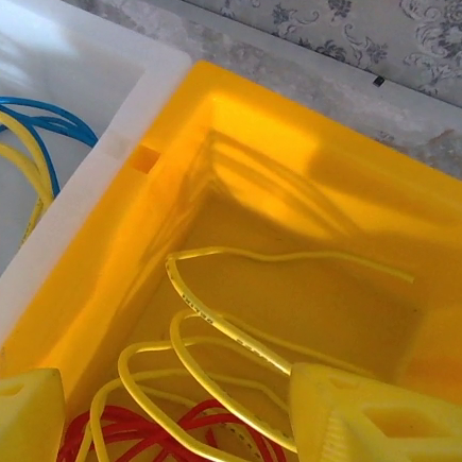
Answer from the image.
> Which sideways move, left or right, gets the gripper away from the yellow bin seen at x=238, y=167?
Left
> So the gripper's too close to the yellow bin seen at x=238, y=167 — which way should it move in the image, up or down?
Down
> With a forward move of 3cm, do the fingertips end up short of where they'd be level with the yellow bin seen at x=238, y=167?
Yes
